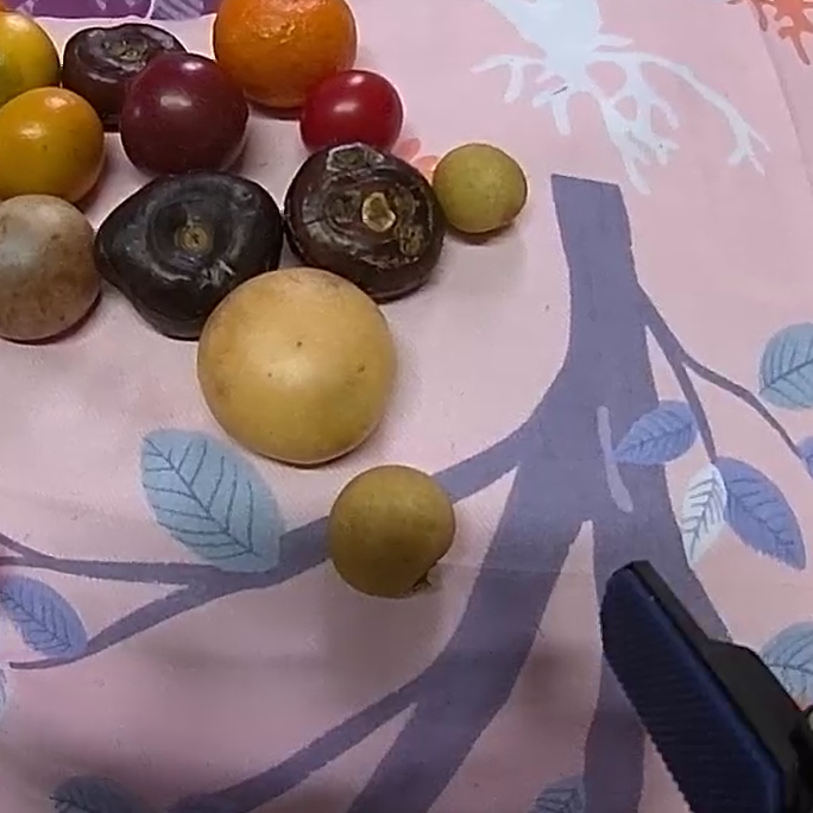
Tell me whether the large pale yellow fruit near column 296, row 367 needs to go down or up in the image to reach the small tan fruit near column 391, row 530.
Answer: Down
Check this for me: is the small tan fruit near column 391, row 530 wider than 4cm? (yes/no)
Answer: No
